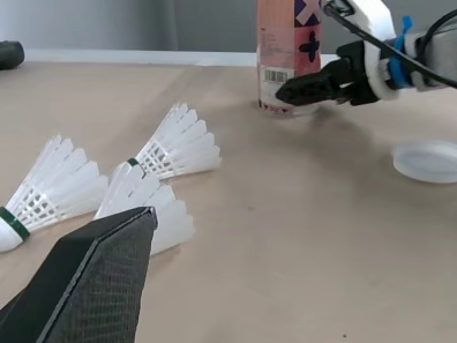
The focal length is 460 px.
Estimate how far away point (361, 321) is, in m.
0.229
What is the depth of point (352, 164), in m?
0.389
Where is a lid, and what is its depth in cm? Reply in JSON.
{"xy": [425, 161], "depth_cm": 39.1}
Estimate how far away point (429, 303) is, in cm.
23.9
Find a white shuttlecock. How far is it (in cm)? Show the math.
Location: (62, 187)
Opposite edges: (11, 248), (85, 158)
Size in pixels = √((85 - 11)² + (248 - 158)²) = 117 px
Real size ≈ 7.5 cm
Depth = focal length × real size / size in pixels = 460 × 7.5 / 117 = 29.5 cm
